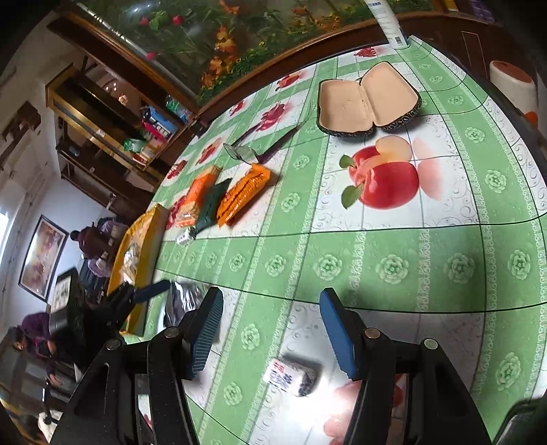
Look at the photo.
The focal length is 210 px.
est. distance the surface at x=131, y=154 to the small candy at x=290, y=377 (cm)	248.2
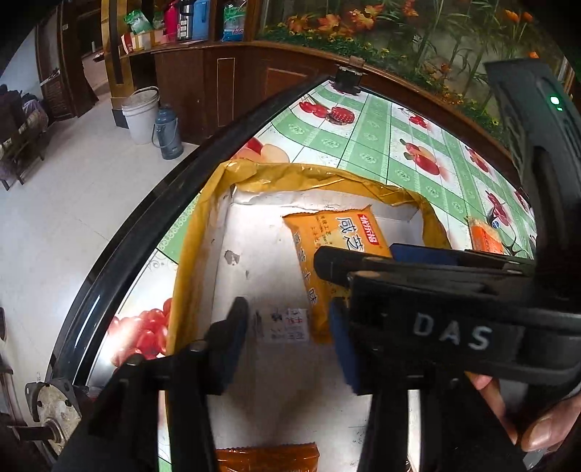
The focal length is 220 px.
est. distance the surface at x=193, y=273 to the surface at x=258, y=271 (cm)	5.6
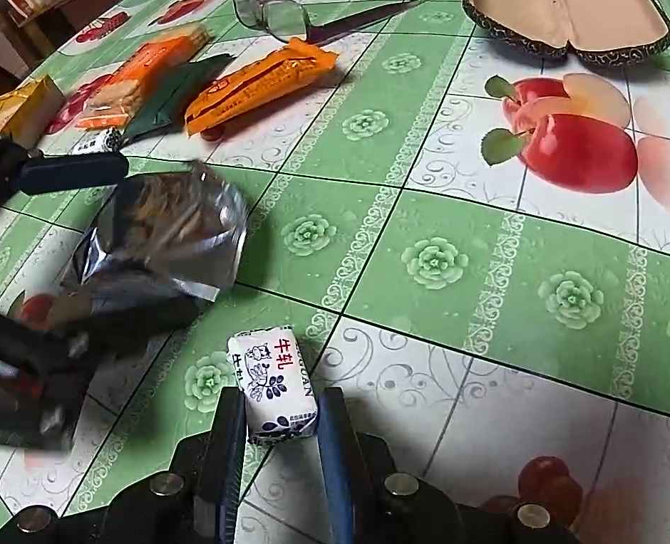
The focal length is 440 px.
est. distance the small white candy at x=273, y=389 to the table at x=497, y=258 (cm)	8.7
